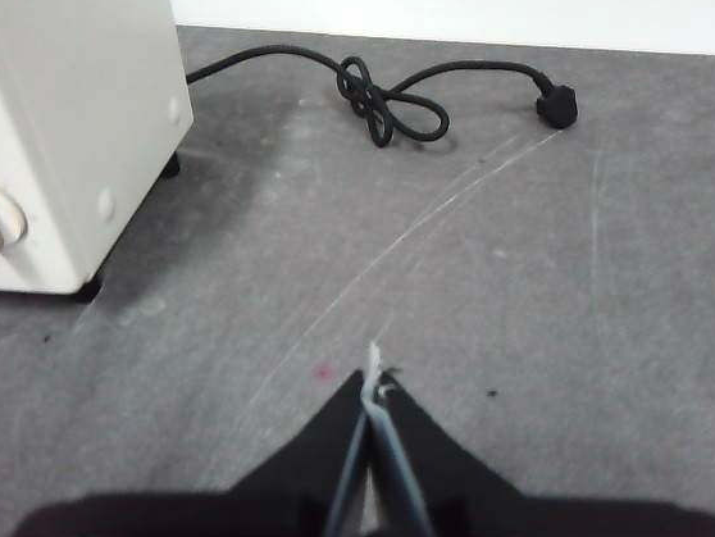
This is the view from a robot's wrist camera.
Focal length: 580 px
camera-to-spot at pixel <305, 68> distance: 24.5 inches
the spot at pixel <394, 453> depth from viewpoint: 3.6 inches
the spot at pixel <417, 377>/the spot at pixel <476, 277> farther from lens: The spot at pixel <476, 277>
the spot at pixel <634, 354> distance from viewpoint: 12.4 inches
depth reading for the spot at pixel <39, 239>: 11.3 inches
